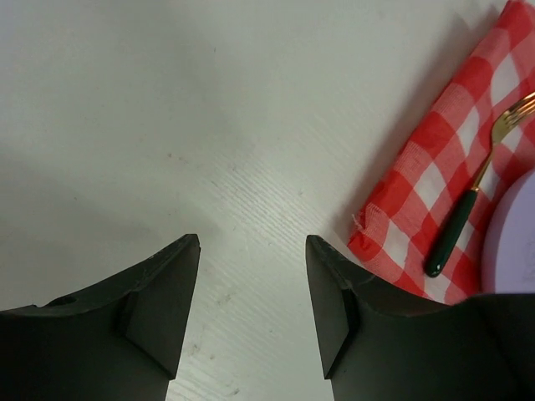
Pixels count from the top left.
gripper to the cloth located at (x=398, y=221): go left or go right?
right
Please estimate how far the cloth located at (x=398, y=221) lies ahead of the gripper tips along its pointing axis.
5.8 centimetres
